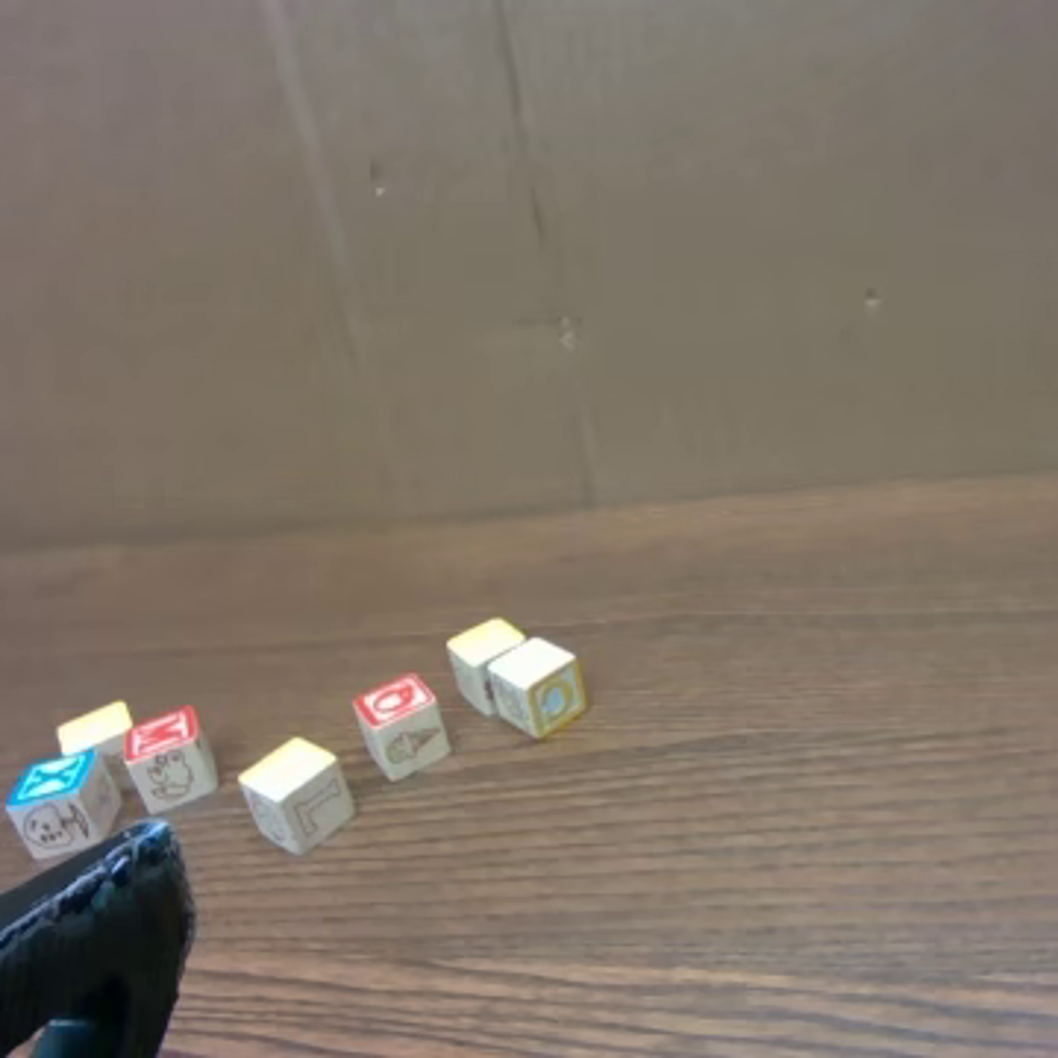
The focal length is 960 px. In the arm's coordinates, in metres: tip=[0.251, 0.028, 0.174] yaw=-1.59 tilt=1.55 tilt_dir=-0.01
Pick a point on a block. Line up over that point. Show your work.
Block: pixel (295, 792)
Where the gripper would land: below the image
Offset right in the image ≈ -0.167 m
Offset up in the image ≈ 0.220 m
Image right, in the arm's axes = (cos(yaw), sin(yaw)) = (cos(-1.59), sin(-1.59)) = (-0.019, -1.000)
Image up, in the arm's axes = (-sin(yaw), cos(yaw)) = (1.000, -0.019)
Move = offset right * image right + offset up * image up = -0.167 * (-0.019, -1.000) + 0.220 * (1.000, -0.019) = (0.223, 0.163) m
Goal = tip + move = (0.251, 0.028) + (0.223, 0.163) = (0.474, 0.191) m
Length of the move = sqrt(0.223^2 + 0.163^2) = 0.276 m
Lined up before moving (within 0.02 m)? 0.276 >= 0.02, so no
